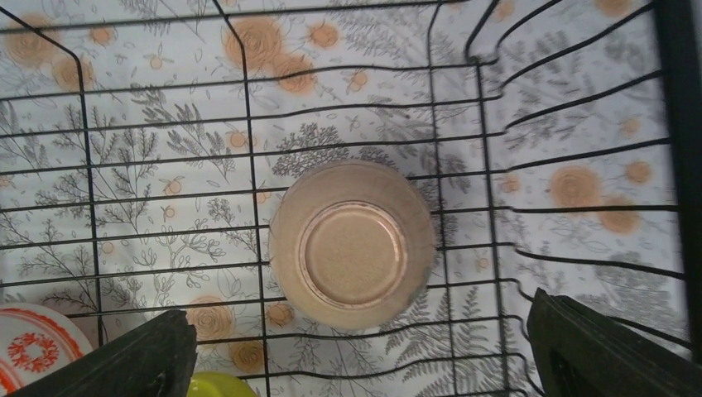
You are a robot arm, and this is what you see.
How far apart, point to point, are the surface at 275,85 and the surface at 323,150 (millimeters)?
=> about 64 mm
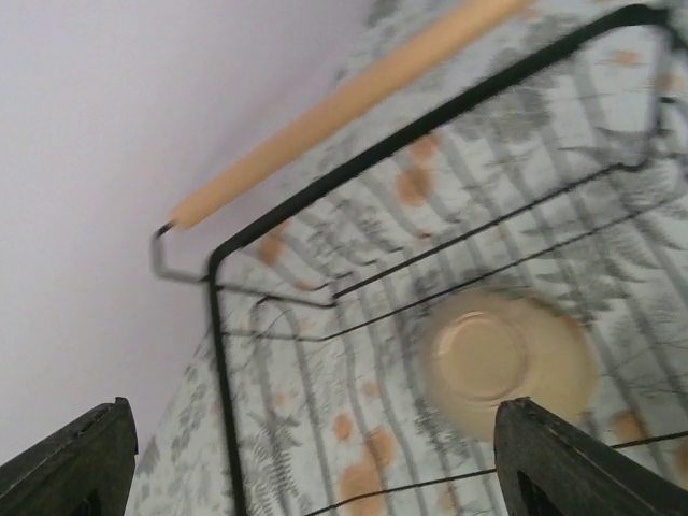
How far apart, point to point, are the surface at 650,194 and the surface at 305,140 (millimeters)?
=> about 251 mm
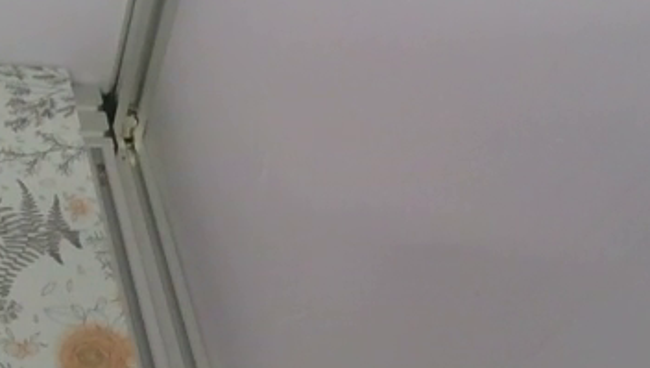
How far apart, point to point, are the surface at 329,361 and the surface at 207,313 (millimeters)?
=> about 173 mm
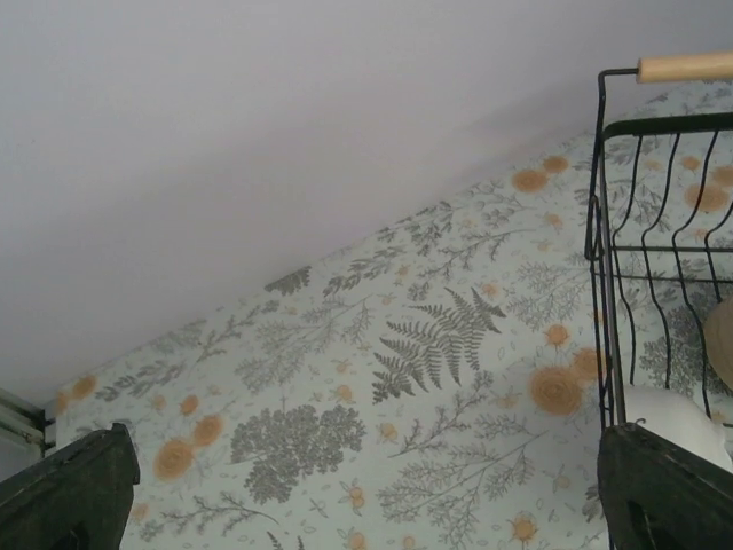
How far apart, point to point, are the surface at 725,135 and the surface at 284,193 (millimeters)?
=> about 508 mm
